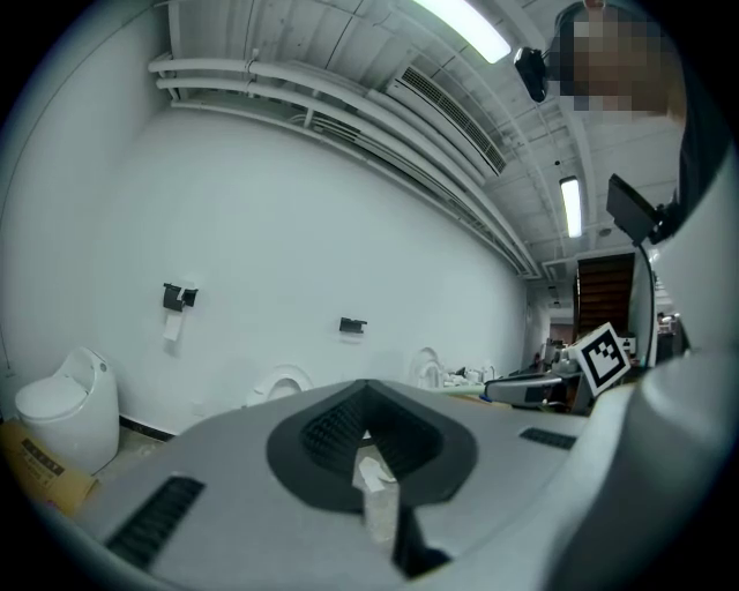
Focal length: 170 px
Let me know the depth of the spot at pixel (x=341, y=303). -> 126.9 cm.
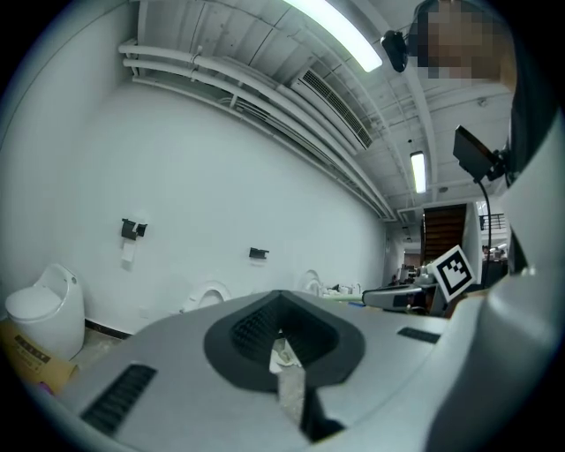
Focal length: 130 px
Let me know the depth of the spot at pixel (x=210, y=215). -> 114.0 cm.
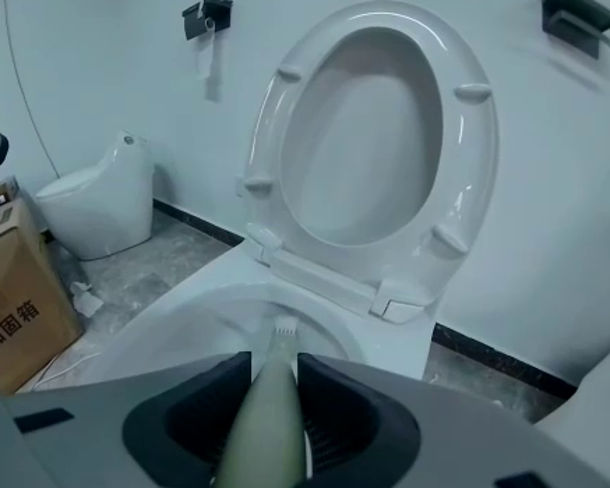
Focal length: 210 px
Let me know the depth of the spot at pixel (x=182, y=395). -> 5.5 cm.
